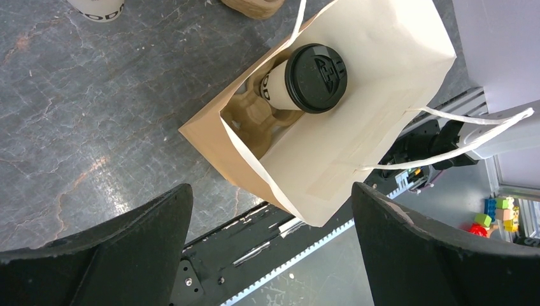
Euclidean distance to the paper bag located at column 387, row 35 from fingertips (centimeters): 23.2
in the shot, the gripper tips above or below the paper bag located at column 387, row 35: below
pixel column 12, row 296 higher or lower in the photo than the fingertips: lower
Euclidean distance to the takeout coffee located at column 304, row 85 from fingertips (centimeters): 22.3
